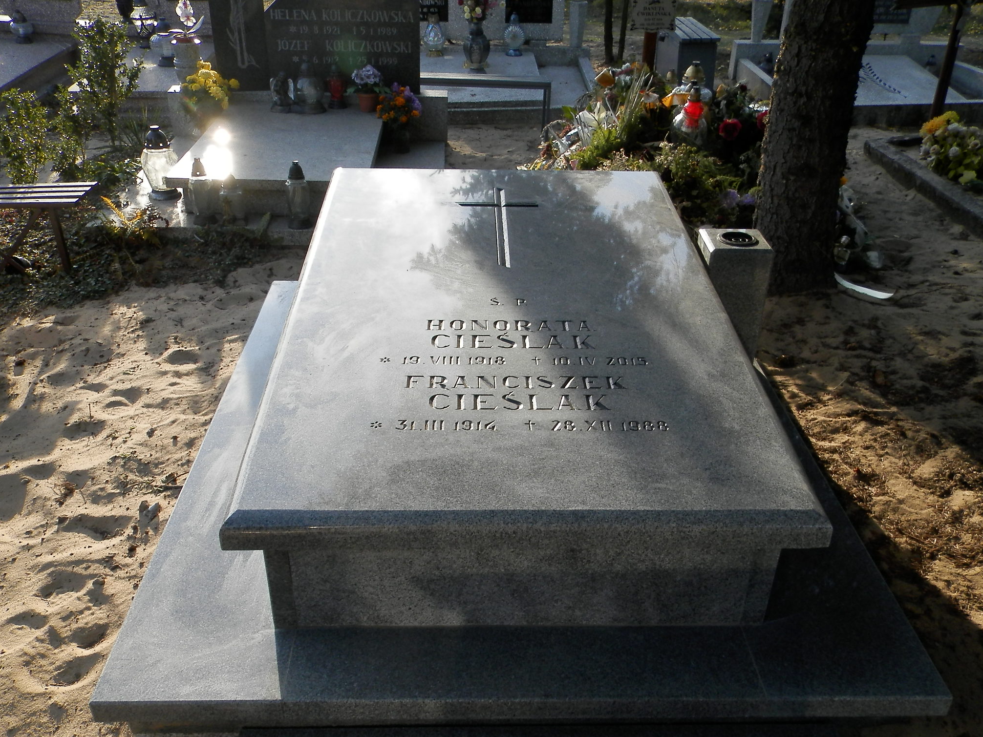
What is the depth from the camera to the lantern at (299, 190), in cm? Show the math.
Edge pixels: (295, 160), (302, 229)
Real size parallel to the image plane ≈ 28.8 cm
Size in the image = √((302 − 295)² + (229 − 160)²) = 69 px
Focal length ≈ 900 px
Distance from the camera = focal length × real size ÷ size in the image = 900 × 28.8 ÷ 69 = 375.7 cm
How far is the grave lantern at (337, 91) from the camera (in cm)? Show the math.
Edge pixels: (334, 68), (337, 109)
Real size parallel to the image plane ≈ 21.3 cm
Size in the image = √((337 − 334)² + (109 − 68)²) = 41 px
Distance from the camera = focal length × real size ÷ size in the image = 900 × 21.3 ÷ 41 = 467.6 cm
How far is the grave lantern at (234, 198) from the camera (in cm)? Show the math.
Edge pixels: (230, 174), (237, 223)
Real size parallel to the image plane ≈ 22.8 cm
Size in the image = √((237 − 230)² + (223 − 174)²) = 49 px
Distance from the camera = focal length × real size ÷ size in the image = 900 × 22.8 ÷ 49 = 418.8 cm
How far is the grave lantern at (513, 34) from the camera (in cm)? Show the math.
Edge pixels: (514, 12), (519, 56)
Real size parallel to the image plane ≈ 35.6 cm
Size in the image = √((519 − 514)² + (56 − 12)²) = 44 px
Distance from the camera = focal length × real size ÷ size in the image = 900 × 35.6 ÷ 44 = 728.2 cm
